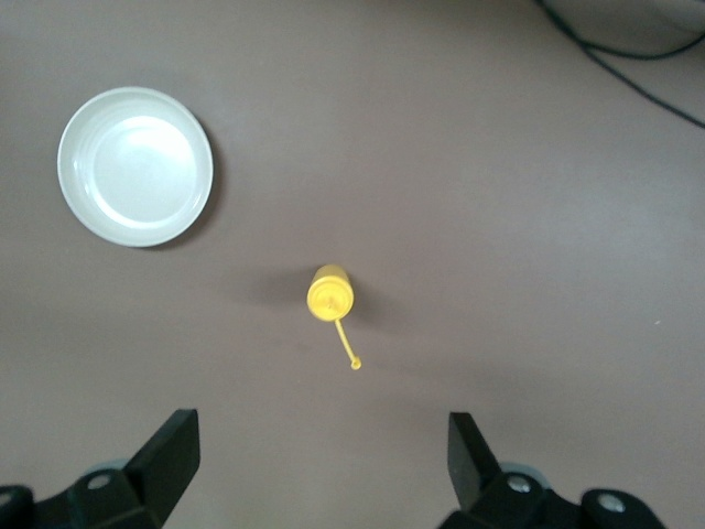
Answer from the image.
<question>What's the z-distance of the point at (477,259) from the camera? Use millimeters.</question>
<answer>585</answer>
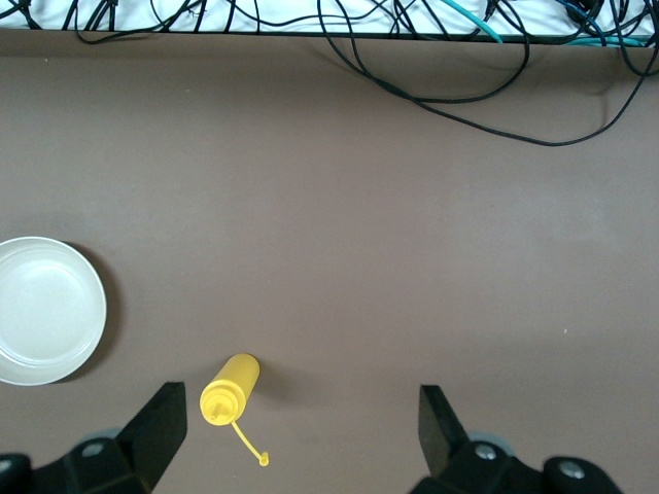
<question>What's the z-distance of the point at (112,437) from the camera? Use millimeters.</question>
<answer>112</answer>
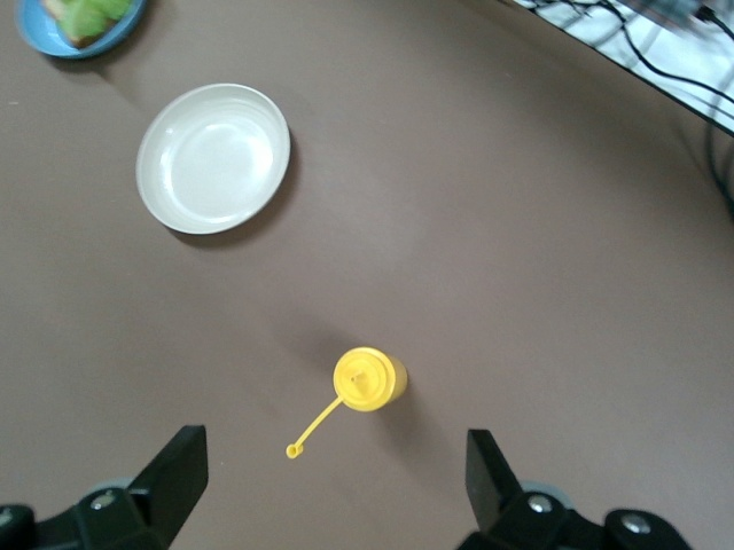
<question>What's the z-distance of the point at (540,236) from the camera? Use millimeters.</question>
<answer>475</answer>
